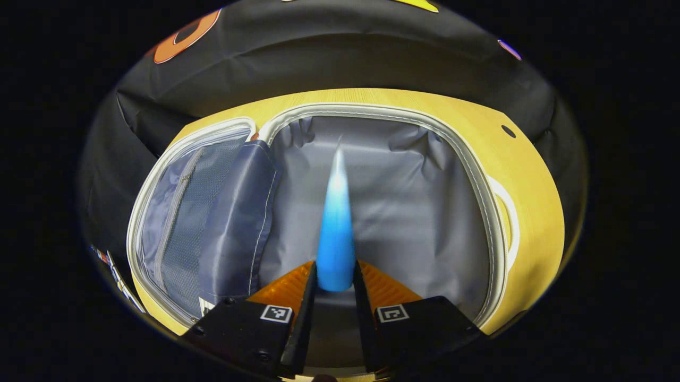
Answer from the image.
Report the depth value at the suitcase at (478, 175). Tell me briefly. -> About 0.109 metres from the camera.
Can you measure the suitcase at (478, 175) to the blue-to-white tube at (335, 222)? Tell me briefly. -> Looks like 0.133 metres.
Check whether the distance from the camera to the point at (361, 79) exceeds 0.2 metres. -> yep
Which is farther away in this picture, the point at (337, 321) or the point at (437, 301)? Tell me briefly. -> The more distant is the point at (337, 321).
